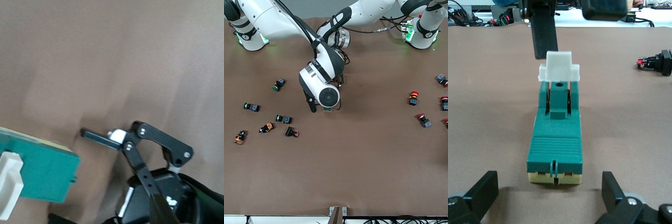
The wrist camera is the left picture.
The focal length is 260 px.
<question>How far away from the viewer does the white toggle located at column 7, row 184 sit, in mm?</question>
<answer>Roughly 151 millimeters</answer>
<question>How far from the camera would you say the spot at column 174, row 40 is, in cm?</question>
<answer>Roughly 30 centimeters</answer>
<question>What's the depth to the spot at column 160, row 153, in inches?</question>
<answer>Roughly 13 inches</answer>
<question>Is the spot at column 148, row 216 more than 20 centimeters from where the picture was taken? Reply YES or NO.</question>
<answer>YES</answer>
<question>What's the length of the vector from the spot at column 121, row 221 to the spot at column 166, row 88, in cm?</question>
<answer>Roughly 16 centimeters</answer>
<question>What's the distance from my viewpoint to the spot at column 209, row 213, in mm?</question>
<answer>Roughly 235 millimeters</answer>
